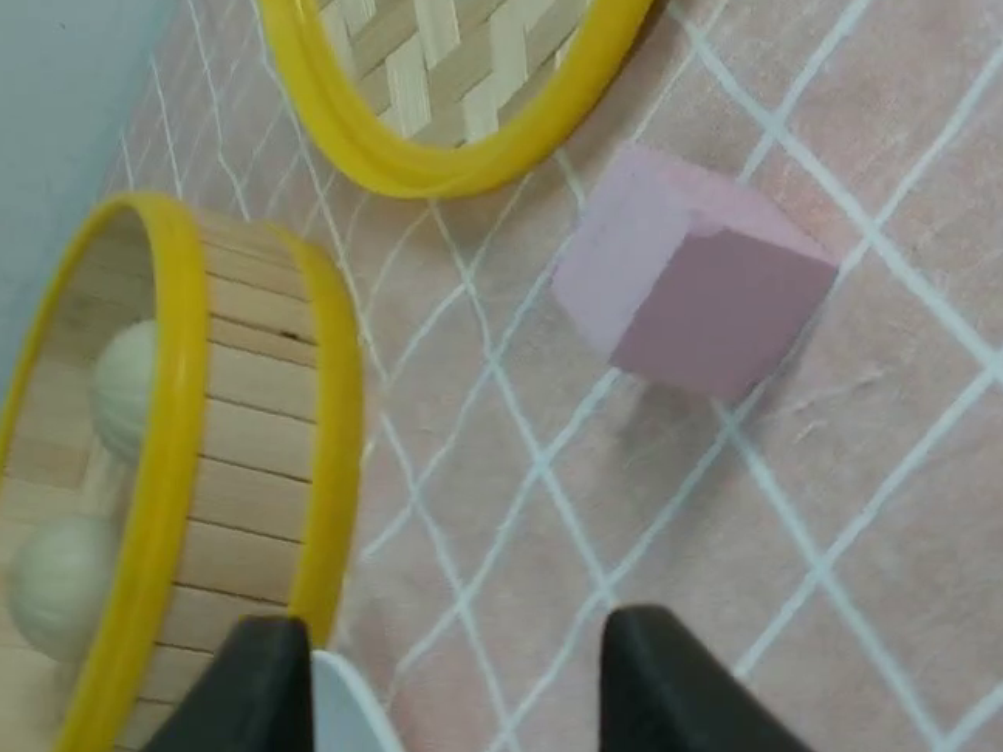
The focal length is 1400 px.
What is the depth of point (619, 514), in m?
0.308
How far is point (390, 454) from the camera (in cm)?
41.2
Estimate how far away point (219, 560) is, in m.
0.408
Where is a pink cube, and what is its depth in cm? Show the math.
Location: (695, 277)
Edge pixels: (579, 225), (796, 333)
Size in the image = √((796 − 579)² + (333 − 225)²) = 242 px
Actual size ≈ 4.7 cm
Distance = focal length × actual size / size in the image = 1400 × 4.7 / 242 = 27.2 cm
